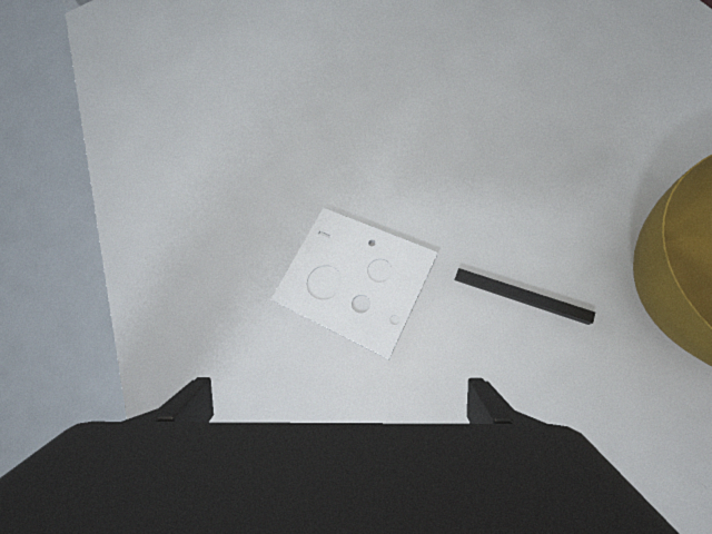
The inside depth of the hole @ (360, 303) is 0.5 cm.
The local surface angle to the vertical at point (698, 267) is 90 deg.
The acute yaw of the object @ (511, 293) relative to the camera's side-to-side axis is 23 deg.
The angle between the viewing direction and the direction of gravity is 21 deg.
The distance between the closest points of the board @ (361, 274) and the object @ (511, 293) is 2.8 cm.
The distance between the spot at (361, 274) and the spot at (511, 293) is 16.5 cm.
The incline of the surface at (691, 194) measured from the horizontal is 68 deg.
